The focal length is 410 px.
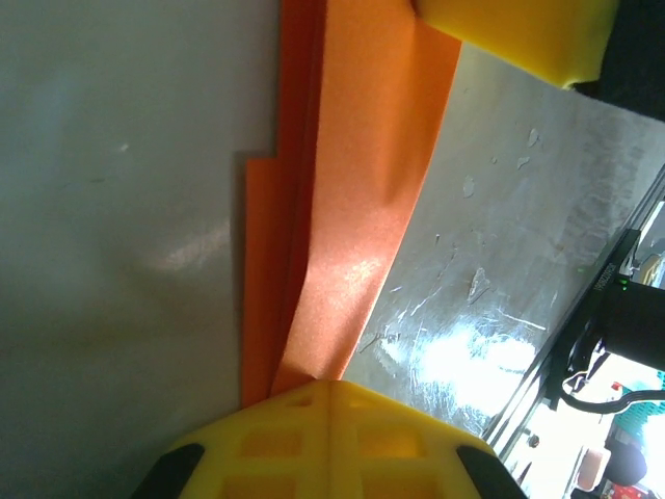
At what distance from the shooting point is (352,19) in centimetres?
6.7

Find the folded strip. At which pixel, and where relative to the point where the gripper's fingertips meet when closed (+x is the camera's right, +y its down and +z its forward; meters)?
[353,208], offset (0.005, -0.043, -0.014)

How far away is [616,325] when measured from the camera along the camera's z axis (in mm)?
313

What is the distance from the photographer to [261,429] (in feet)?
0.233

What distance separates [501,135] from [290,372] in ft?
0.323

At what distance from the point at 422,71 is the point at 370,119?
0.019 meters

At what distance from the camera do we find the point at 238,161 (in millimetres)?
63

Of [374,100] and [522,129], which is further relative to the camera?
[522,129]

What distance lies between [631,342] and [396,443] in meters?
0.325

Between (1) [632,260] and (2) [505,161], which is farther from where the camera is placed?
(1) [632,260]

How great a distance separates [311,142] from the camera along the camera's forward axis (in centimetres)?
6.9

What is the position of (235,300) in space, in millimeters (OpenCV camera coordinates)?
(-15, 8, 70)

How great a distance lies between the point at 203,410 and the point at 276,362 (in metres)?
0.016

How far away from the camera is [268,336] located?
7.6 centimetres

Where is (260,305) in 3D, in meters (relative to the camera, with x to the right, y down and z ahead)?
(-0.012, 0.009, 0.073)

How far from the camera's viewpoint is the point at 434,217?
0.112 metres

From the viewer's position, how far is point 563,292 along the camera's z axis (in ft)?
0.828

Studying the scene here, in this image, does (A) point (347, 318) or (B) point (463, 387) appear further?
(B) point (463, 387)
